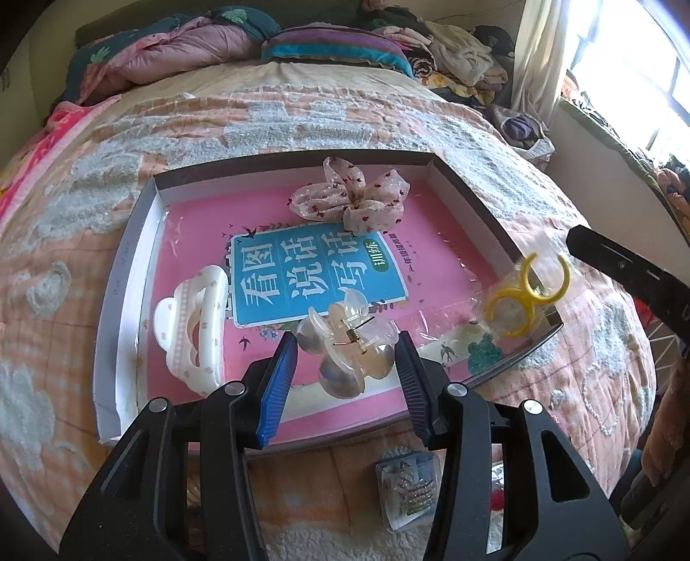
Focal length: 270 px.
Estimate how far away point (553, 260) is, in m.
0.245
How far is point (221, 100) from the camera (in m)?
0.378
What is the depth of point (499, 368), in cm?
12.6
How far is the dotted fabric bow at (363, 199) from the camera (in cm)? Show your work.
Physical size ≈ 7.7 cm
Edge pixels: (307, 185), (404, 209)
Size in the image = √((404 − 307)² + (209 − 185)²) = 100 px
Distance = focal length × physical size / size in the image = 270 × 7.7 / 100 = 20.8 cm
